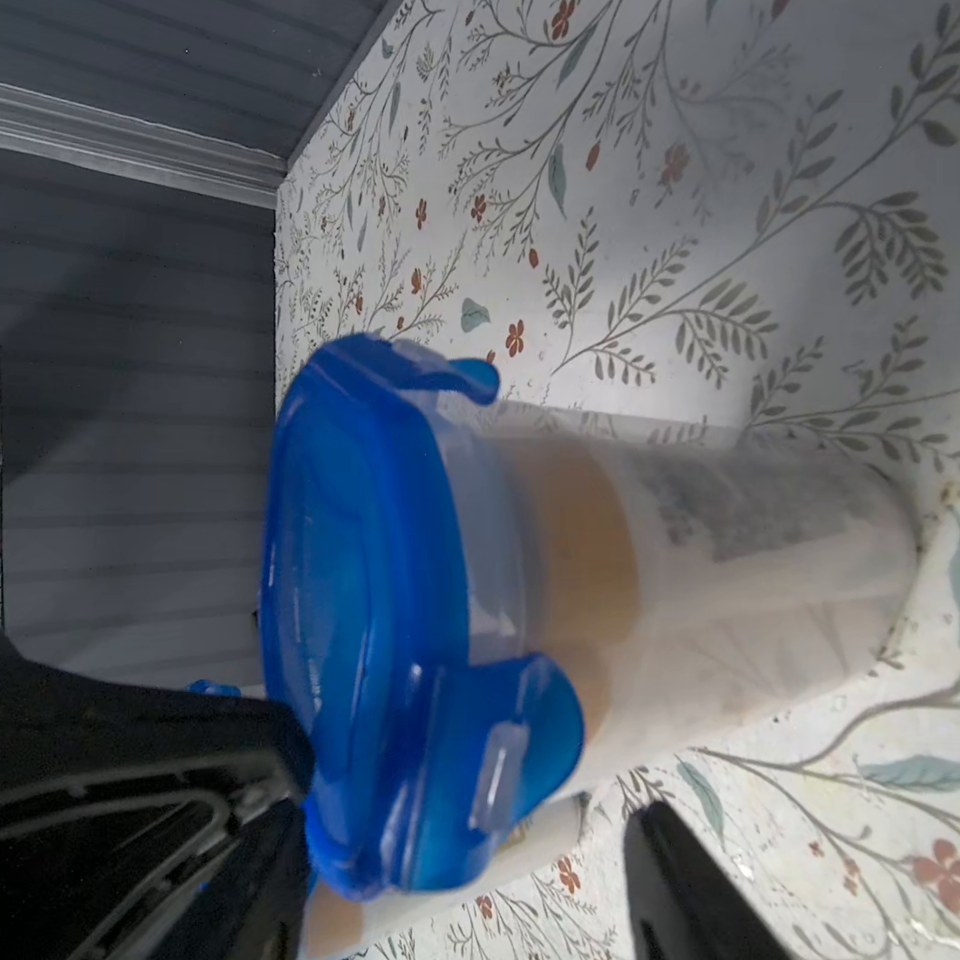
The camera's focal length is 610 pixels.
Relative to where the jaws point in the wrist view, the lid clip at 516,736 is 0.8 inches up.
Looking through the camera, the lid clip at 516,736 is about 3.3 inches away.
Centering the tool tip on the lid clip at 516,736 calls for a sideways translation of 0.2 inches to the right.
